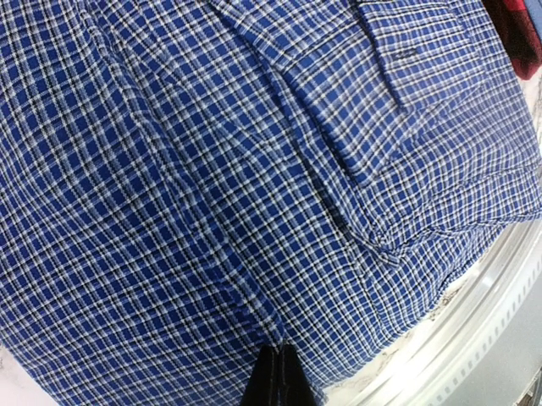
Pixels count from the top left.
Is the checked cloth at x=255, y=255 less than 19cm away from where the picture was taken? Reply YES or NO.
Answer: YES.
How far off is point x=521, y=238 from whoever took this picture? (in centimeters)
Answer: Around 18.4cm.
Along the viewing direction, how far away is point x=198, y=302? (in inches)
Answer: Around 3.9in.
